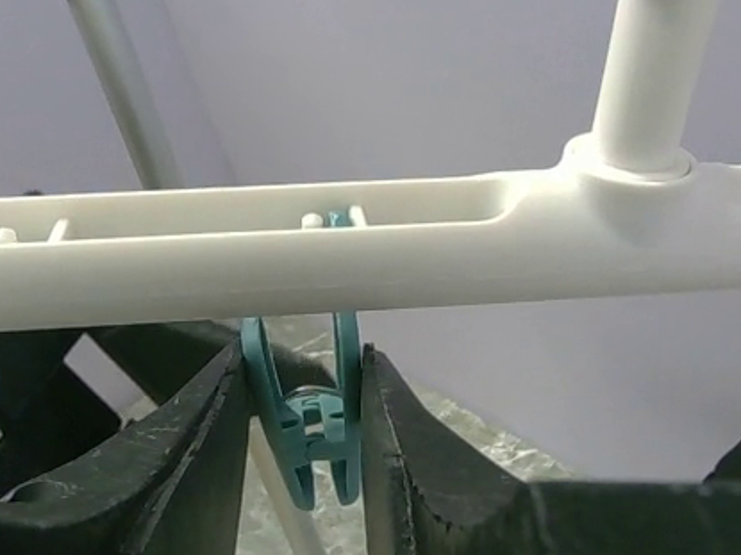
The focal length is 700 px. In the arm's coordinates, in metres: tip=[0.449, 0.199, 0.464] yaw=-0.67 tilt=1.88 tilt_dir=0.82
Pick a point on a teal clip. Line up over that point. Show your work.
Teal clip: pixel (313, 425)
Spot straight below the gripper: (304, 365)
Offset right in the image: about 0.000 m
Offset up in the image: about -0.006 m
Image right, in the arm's axes = (cos(yaw), sin(yaw)) = (cos(-0.67), sin(-0.67)) = (0.784, -0.621)
Image up, in the arm's axes = (-sin(yaw), cos(yaw)) = (0.621, 0.784)
Move = offset right * image right + offset up * image up = 0.000 * (0.784, -0.621) + (-0.006) * (0.621, 0.784) = (-0.004, -0.005) m
Goal = tip + move = (0.449, 0.199) + (-0.004, -0.005) = (0.445, 0.194) m
Length of the move = sqrt((-0.004)^2 + (-0.005)^2) = 0.006 m
Lined up to begin with (within 0.02 m)? 0.006 < 0.02, so yes
